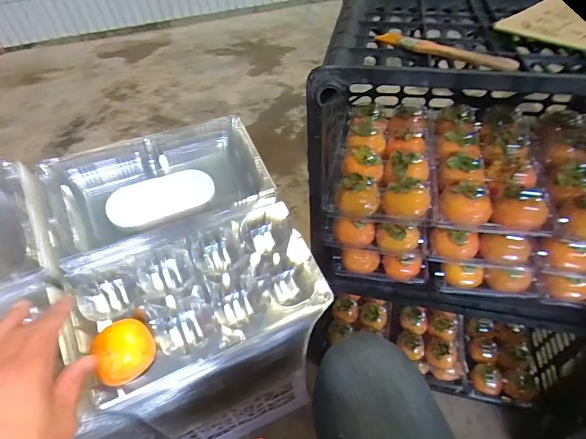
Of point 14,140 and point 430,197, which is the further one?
point 14,140

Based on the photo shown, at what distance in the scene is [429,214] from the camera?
44.4cm

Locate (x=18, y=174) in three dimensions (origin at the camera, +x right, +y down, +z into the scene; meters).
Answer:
(-0.296, -0.048, 0.383)

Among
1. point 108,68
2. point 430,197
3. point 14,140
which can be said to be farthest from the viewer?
point 108,68

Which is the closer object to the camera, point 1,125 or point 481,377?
point 481,377

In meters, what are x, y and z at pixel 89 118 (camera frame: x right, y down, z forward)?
(-0.927, -0.458, 1.614)

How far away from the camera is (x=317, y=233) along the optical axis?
491mm

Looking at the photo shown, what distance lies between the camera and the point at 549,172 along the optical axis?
1.581ft

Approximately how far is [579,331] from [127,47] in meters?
2.51

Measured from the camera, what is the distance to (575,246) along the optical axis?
1.489 ft

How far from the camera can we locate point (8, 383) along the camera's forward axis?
22.4 cm

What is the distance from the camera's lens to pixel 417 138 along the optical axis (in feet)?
1.72

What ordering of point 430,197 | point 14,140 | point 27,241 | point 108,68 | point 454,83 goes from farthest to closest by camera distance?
1. point 108,68
2. point 14,140
3. point 430,197
4. point 27,241
5. point 454,83

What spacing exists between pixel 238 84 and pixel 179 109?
304 mm

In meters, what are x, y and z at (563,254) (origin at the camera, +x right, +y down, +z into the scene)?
(0.356, 0.046, 0.467)

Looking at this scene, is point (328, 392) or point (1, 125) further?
point (1, 125)

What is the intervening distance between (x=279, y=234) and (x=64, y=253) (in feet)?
0.80

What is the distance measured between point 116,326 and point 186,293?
2.77 inches

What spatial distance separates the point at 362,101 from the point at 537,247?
341mm

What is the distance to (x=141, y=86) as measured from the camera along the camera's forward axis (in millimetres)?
1807

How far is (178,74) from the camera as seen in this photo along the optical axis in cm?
189.6

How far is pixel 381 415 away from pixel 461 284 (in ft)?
0.82

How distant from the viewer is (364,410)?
1.211ft
